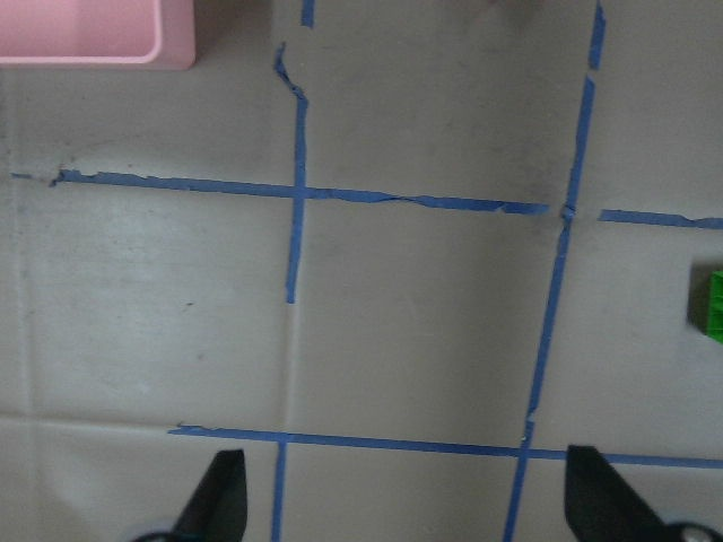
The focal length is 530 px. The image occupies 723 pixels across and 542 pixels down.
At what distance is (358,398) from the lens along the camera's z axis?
0.51 meters

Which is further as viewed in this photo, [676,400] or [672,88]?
[676,400]

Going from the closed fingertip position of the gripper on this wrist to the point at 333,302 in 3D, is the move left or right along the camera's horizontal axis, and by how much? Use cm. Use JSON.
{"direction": "left", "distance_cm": 3.9}

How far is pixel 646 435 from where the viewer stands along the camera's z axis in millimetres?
517

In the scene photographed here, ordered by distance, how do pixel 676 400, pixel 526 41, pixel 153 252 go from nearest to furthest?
pixel 526 41 → pixel 153 252 → pixel 676 400

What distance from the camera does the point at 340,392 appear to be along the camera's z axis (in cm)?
50.6

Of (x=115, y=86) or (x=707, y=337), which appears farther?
(x=707, y=337)

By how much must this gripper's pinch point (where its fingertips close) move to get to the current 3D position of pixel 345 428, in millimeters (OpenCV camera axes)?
(-30, 97, 354)

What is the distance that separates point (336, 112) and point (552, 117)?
0.18 meters

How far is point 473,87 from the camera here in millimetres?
439

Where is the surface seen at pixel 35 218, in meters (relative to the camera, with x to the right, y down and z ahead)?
(-0.291, -0.047, 0.465)

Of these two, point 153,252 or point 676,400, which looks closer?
point 153,252

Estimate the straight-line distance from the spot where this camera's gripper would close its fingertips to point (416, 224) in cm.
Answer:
32.4

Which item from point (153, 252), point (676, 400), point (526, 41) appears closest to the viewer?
point (526, 41)

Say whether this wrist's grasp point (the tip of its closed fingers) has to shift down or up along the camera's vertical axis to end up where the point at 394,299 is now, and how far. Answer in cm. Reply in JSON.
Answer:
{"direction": "up", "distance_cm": 3.1}

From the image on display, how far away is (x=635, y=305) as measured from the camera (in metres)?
0.48

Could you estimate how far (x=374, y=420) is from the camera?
513mm

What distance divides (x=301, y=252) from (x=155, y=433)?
0.768 ft

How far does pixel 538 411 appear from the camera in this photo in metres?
0.51

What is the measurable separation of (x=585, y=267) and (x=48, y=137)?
0.48 meters

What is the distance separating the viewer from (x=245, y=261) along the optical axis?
475mm

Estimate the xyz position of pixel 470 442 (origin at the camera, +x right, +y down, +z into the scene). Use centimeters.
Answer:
(10.5, 16.9, 51.8)

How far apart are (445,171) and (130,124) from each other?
272 mm

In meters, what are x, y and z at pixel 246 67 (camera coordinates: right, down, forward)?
(-0.097, -0.169, 0.435)

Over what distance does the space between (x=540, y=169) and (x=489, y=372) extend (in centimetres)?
19.2

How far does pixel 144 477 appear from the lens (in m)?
0.53

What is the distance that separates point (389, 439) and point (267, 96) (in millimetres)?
339
